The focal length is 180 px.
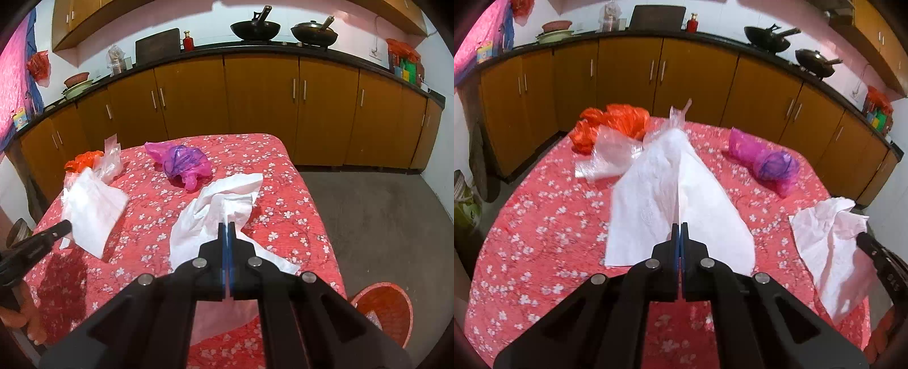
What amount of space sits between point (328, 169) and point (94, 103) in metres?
1.743

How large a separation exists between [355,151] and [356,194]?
284 mm

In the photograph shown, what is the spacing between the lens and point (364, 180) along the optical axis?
959 mm

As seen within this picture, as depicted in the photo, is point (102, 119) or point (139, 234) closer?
point (139, 234)

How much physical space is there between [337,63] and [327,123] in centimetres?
36.8

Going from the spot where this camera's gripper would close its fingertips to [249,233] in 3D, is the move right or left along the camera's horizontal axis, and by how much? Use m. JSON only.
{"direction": "right", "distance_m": 0.025}

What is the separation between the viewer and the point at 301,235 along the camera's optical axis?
18.2 centimetres

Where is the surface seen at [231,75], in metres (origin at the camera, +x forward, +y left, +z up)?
(0.752, -0.030, 0.554)

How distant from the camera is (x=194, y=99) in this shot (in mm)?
852

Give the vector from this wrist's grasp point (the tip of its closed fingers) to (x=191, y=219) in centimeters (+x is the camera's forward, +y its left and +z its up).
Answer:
(3.5, 3.4, 0.3)

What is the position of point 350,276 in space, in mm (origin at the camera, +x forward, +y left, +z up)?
(520, -523, -385)

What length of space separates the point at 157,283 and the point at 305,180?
1.106 m

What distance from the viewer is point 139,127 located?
97.5 centimetres

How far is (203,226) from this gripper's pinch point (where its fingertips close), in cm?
3.2

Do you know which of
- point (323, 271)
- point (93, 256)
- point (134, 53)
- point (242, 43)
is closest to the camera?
point (323, 271)

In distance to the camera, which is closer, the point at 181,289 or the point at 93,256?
the point at 181,289

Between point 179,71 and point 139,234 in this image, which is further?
point 179,71

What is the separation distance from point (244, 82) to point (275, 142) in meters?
0.593

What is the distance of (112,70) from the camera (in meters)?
1.011

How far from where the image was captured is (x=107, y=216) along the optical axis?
7.68 inches

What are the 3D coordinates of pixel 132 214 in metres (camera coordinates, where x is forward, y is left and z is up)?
(0.231, 0.140, -0.043)

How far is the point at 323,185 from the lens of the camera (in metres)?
0.972

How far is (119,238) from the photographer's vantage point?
7.73 inches

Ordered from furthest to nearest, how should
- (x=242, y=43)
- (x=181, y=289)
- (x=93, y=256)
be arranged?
(x=242, y=43) → (x=93, y=256) → (x=181, y=289)

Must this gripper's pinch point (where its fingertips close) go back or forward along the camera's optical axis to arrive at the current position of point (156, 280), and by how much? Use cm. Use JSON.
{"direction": "back", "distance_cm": 6.4}

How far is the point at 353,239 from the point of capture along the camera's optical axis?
65.5cm

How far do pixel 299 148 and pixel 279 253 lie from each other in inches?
37.18
